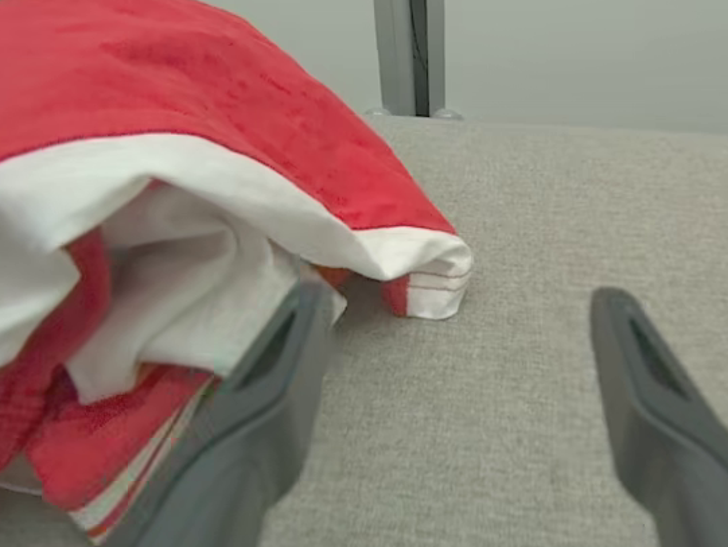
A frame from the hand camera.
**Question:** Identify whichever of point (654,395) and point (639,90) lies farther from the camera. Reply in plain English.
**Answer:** That's point (639,90).

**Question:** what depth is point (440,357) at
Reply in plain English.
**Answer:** It's 223mm away.

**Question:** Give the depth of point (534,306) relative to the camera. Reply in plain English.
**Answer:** Estimated at 239mm.

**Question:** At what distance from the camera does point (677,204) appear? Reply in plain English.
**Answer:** Estimated at 295mm.

